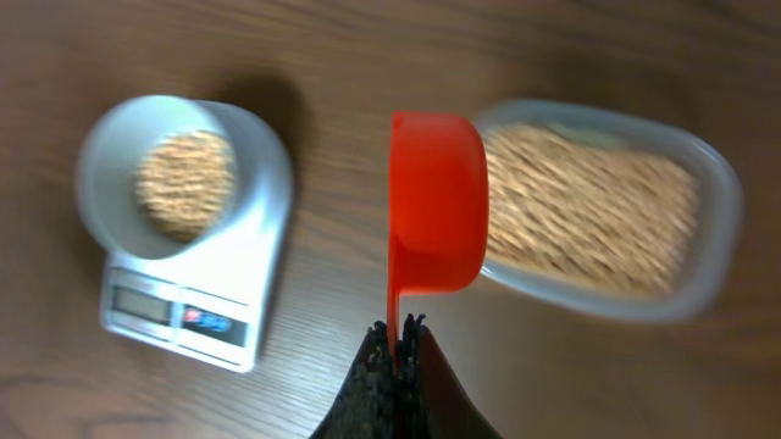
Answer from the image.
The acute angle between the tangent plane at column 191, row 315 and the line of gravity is 83°.
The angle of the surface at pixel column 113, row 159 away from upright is 19°.
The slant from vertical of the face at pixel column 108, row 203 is 18°.
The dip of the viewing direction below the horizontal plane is 81°.
